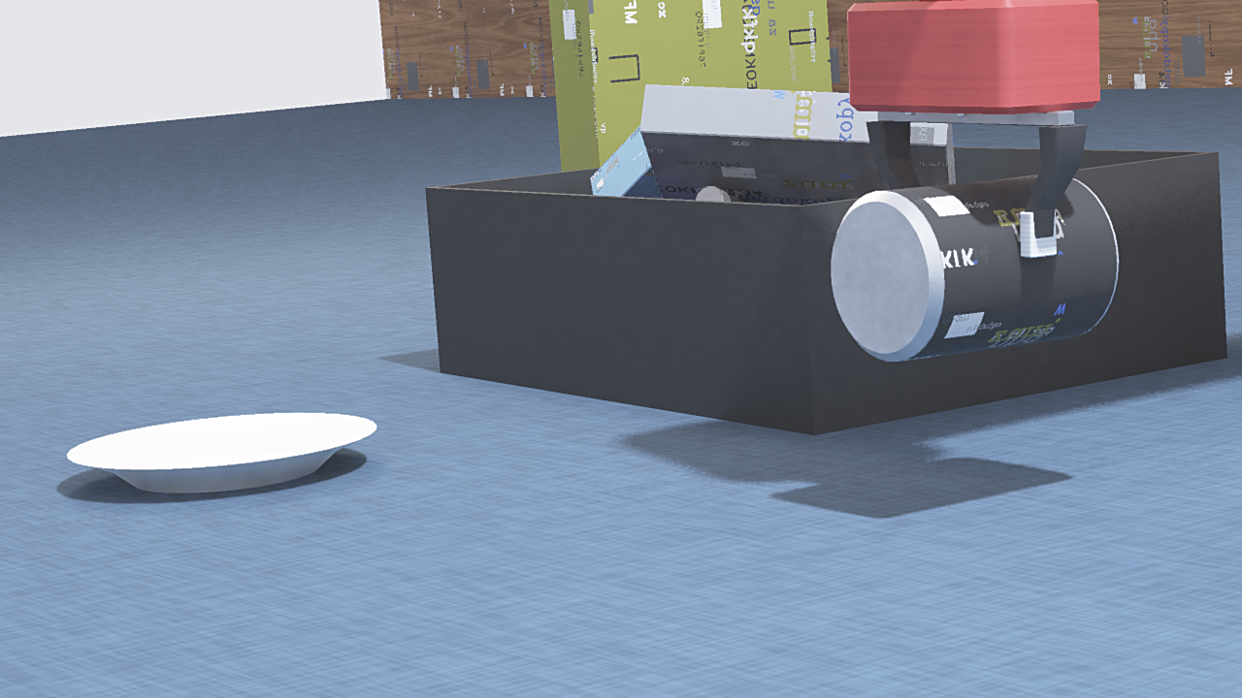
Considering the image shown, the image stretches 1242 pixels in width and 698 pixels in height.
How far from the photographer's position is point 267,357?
6.211 ft

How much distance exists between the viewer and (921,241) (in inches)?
45.03

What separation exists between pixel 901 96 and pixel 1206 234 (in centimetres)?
43.4

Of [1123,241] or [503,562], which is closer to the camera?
[503,562]

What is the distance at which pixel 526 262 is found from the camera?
1.642m

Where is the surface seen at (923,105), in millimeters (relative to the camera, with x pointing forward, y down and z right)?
(1174, -105, 131)

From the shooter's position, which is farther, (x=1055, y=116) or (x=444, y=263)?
(x=444, y=263)

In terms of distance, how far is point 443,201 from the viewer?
1.717 metres

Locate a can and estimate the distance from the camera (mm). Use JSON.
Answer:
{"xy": [968, 269], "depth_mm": 1149}

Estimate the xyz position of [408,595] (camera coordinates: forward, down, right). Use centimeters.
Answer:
(110.9, 10.1, -8.6)

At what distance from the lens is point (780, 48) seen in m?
1.965

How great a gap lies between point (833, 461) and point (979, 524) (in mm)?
180

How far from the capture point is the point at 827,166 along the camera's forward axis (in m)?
1.601

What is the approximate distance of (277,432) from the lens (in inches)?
58.34

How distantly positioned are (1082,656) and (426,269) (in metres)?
1.532

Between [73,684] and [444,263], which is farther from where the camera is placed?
[444,263]

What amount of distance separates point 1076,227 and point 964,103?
0.082 meters

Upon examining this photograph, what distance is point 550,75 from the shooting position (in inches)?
234.72
